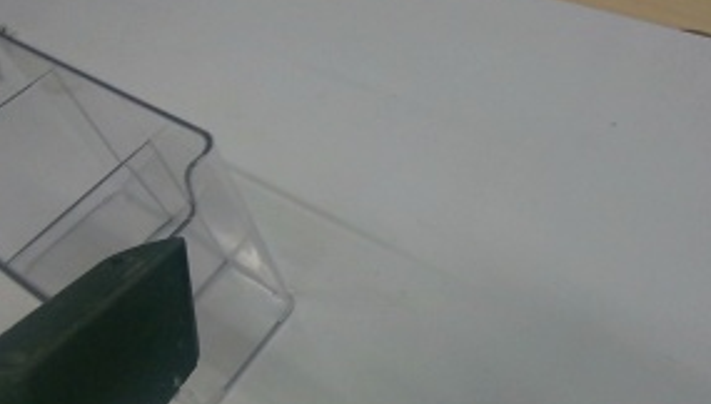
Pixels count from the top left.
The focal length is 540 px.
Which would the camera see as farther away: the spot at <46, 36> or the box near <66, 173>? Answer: The spot at <46, 36>
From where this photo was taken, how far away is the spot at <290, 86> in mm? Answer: 327mm
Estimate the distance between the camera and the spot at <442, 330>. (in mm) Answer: 220mm
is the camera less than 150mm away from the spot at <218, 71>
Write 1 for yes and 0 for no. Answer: 0
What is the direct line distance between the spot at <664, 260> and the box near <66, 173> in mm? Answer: 305mm
